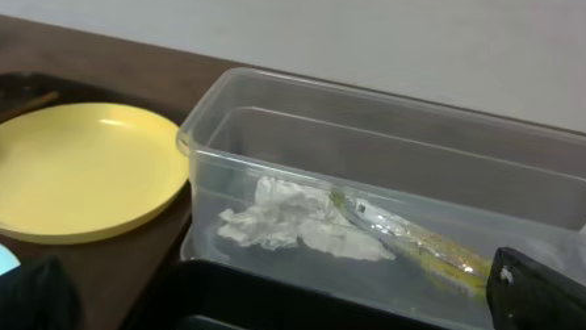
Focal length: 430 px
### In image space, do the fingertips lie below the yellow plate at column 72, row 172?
yes

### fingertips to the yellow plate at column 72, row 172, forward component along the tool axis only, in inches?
9.7

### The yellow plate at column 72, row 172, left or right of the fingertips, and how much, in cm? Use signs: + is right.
-17.1

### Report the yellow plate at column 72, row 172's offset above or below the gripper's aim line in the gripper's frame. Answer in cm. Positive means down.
11.3

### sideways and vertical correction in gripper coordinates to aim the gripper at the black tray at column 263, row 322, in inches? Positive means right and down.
[-0.2, 5.5]

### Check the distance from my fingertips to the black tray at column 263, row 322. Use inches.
7.1

